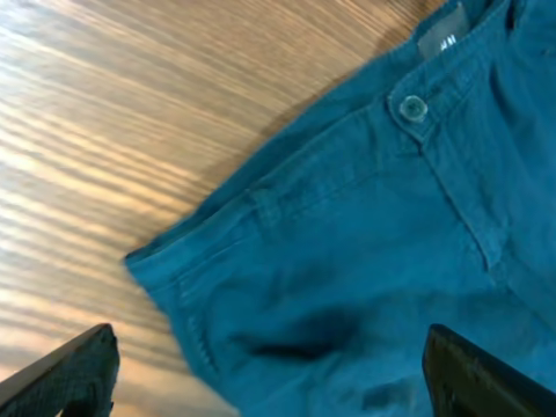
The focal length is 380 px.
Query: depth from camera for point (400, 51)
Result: I'd say 228 millimetres.
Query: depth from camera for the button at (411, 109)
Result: I'd say 237 millimetres.
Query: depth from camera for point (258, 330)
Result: I'd say 234 millimetres.
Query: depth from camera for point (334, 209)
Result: I'd say 234 millimetres.
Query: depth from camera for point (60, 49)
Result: I'd say 163 millimetres.
